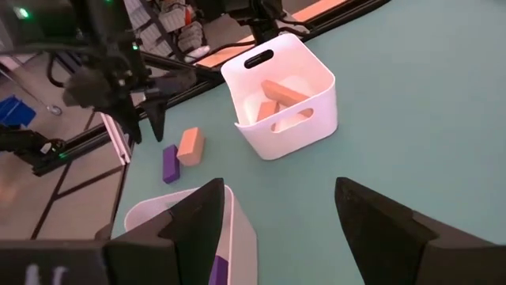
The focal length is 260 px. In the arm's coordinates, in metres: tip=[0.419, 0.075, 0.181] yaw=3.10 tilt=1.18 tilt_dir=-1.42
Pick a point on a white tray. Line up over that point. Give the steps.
White tray: at (302, 128)
Going straight down, the gripper lands: below the image
Gap right in the image ~ -0.009 m
Gap up in the image ~ 0.182 m
Image right, in the arm's axes = (cos(yaw), sin(yaw)) = (cos(3.10), sin(3.10)) = (-0.999, 0.042)
Image up, in the arm's axes = (-sin(yaw), cos(yaw)) = (-0.042, -0.999)
Move = gap right * image right + gap up * image up = -0.009 * (-0.999, 0.042) + 0.182 * (-0.042, -0.999) = (0.001, -0.182) m
Target = tip + move = (0.419, 0.075) + (0.001, -0.182) = (0.420, -0.107) m
Length of the move = sqrt(0.001**2 + (-0.182)**2) = 0.182 m
Lined up already (within 0.02 m)? 0.182 >= 0.02, so no
